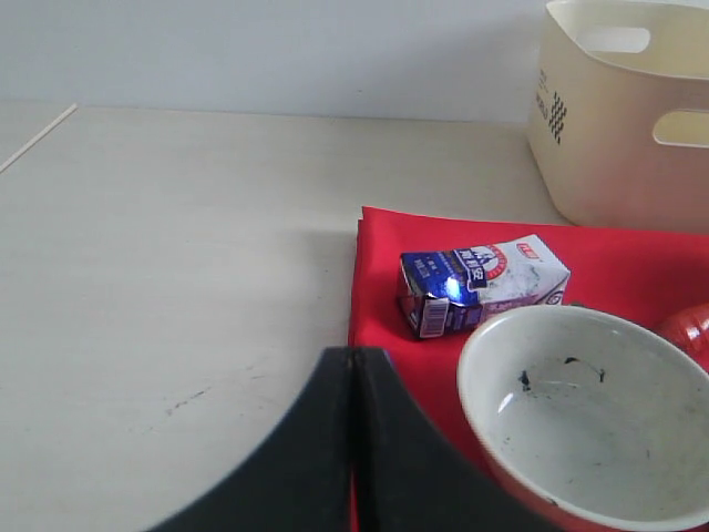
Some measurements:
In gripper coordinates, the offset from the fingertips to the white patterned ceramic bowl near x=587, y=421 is one hundred twenty-nine millimetres right, one hundred twenty-eight millimetres down and one hundred fifty millimetres forward.
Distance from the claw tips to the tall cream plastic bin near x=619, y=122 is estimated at three hundred seventy-two millimetres.
